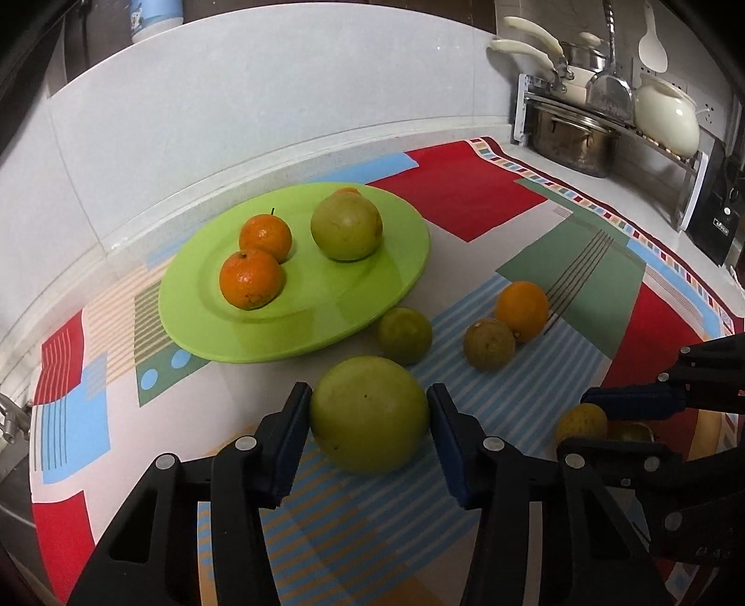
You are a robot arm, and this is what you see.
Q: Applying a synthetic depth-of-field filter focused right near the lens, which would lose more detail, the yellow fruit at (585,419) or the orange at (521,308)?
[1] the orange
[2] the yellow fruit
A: [1]
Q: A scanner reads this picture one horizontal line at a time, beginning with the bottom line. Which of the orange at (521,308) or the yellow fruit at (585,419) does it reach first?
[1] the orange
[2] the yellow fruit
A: [2]
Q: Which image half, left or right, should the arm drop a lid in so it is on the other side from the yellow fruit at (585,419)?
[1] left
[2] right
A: [1]
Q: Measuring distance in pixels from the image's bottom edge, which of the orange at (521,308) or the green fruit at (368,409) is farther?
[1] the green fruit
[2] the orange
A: [2]
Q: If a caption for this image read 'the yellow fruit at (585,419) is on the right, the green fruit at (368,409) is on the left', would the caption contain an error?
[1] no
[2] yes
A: [1]
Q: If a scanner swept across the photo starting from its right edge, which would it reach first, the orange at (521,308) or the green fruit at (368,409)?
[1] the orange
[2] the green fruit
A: [1]
